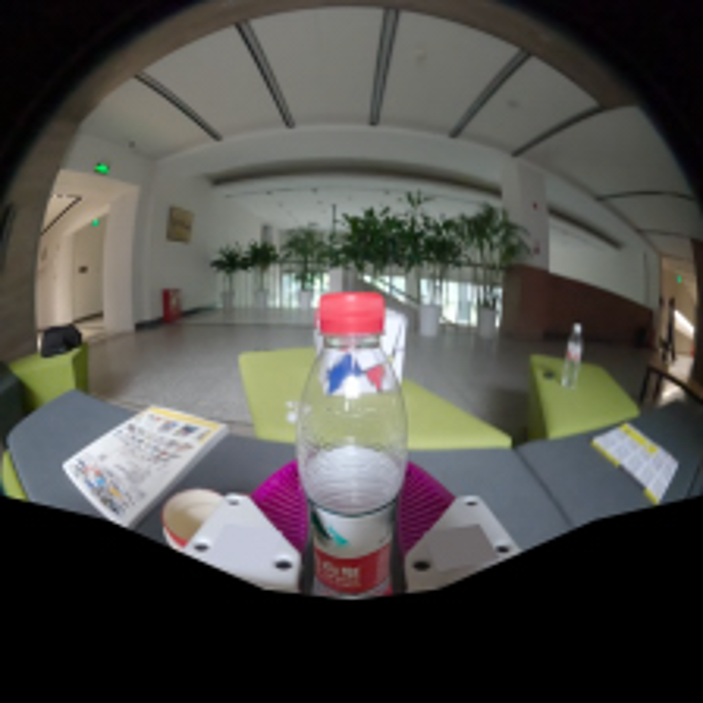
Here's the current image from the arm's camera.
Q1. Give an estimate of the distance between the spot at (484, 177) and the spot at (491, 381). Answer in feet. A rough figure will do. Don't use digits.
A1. fourteen feet

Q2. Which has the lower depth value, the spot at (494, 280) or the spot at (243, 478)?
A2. the spot at (243, 478)

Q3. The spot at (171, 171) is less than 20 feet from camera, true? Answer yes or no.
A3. yes

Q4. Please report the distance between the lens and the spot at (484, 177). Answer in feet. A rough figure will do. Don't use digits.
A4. thirteen feet

